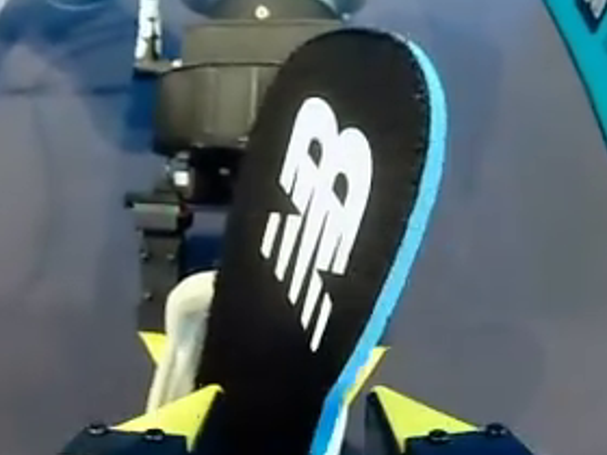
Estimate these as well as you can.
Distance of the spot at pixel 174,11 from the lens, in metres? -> 0.40
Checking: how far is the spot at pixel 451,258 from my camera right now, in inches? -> 11
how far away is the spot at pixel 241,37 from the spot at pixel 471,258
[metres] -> 0.19
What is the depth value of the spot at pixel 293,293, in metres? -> 0.10
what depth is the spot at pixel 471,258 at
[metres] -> 0.28
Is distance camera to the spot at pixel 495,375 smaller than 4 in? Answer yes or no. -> no
